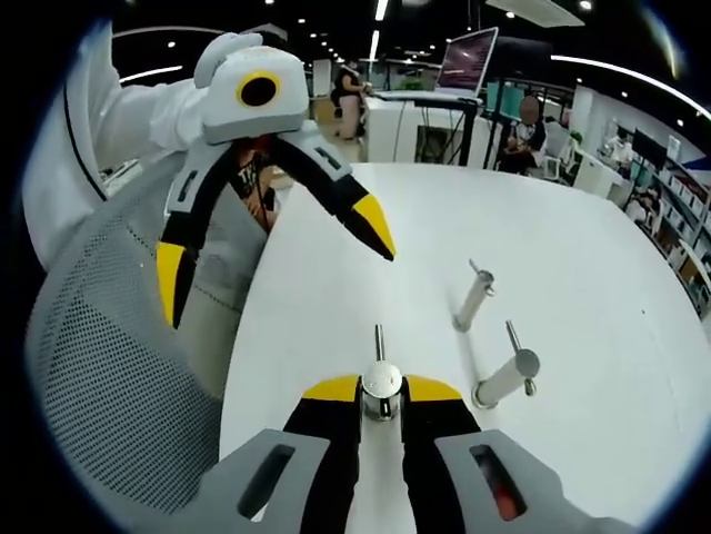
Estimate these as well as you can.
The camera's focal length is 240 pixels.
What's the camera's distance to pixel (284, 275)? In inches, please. 9.7 inches.
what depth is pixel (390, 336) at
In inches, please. 7.7 inches.
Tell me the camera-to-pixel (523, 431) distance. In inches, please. 4.9 inches.
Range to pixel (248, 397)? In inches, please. 5.9 inches.
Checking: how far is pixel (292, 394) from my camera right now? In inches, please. 6.2 inches.
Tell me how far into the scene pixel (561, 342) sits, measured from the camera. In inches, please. 7.0 inches.
